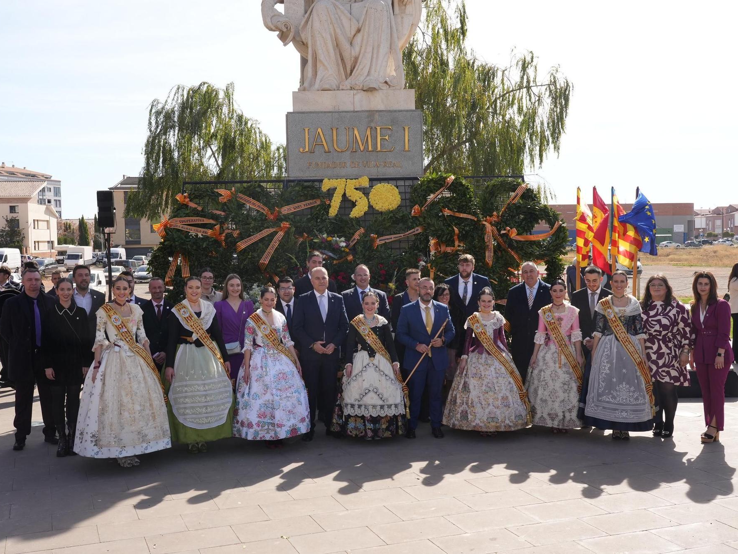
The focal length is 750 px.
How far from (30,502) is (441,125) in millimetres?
15421

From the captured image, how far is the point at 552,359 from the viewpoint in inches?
286

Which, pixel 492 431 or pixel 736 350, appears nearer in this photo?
pixel 492 431

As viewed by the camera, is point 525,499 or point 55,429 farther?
point 55,429

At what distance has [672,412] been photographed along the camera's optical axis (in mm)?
7158

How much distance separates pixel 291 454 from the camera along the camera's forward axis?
22.1 feet

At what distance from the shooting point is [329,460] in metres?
6.52

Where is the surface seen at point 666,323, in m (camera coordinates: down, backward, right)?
(0.44, -7.14, 2.82)

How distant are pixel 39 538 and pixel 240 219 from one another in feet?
17.8

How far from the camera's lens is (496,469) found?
6194 mm

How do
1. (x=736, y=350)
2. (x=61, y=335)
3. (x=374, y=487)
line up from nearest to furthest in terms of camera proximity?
(x=374, y=487)
(x=61, y=335)
(x=736, y=350)

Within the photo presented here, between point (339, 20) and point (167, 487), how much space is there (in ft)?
23.8

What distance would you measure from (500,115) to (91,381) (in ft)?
50.5

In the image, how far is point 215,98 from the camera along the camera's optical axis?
74.8ft

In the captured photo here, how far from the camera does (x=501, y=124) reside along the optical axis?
19.5 metres

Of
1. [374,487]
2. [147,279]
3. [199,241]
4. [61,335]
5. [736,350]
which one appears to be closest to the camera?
[374,487]

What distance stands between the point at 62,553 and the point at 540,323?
184 inches

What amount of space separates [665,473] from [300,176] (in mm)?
6425

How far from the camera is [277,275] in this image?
31.0 feet

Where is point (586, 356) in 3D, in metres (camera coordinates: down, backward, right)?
(0.80, -7.61, 2.20)

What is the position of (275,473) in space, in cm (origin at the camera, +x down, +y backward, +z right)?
(161, -613, -77)

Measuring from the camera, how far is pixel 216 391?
22.0 ft

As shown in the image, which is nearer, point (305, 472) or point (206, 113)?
point (305, 472)
